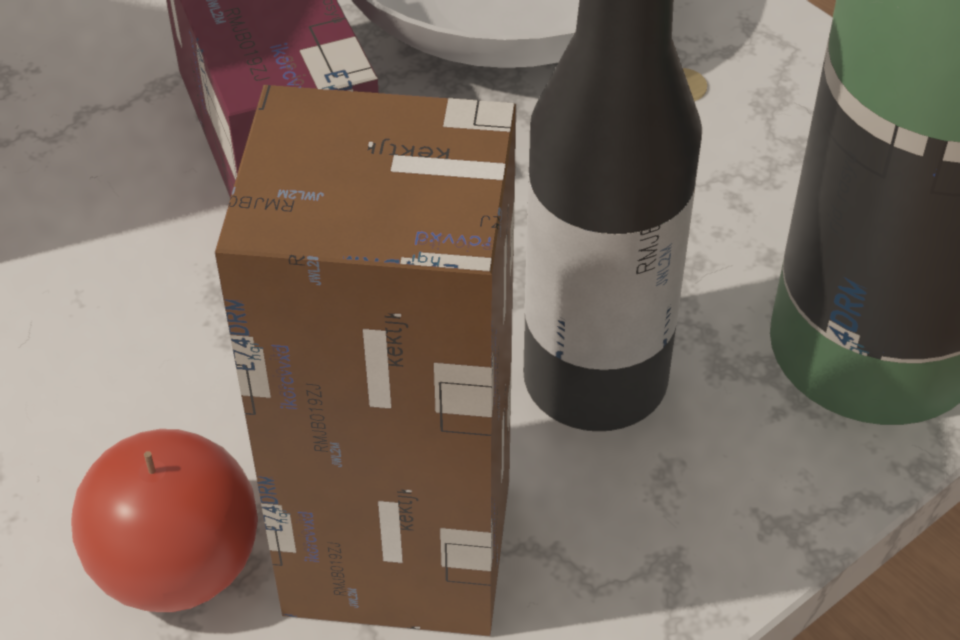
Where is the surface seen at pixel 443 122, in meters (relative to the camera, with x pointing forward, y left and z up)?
(0.484, 0.011, 0.058)

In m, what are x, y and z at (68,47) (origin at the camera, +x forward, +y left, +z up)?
(0.810, 0.203, 0.135)

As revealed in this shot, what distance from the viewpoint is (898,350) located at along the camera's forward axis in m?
0.623

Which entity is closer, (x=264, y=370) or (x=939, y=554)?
(x=264, y=370)

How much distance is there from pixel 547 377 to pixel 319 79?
156 mm

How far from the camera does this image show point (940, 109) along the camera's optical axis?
0.533 metres

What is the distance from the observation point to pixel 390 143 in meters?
0.479

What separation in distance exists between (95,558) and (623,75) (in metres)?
0.245

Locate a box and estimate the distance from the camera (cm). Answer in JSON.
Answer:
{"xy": [376, 349], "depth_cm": 47.6}

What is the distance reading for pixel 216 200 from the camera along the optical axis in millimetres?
741

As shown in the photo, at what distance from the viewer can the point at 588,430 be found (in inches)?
25.85

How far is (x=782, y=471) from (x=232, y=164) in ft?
0.858

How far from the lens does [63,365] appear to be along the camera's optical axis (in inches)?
26.75

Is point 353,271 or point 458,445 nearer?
point 353,271

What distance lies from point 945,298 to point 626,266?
0.120m

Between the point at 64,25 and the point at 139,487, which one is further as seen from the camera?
the point at 64,25

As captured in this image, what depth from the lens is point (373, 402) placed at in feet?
1.628

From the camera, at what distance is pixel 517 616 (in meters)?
0.602
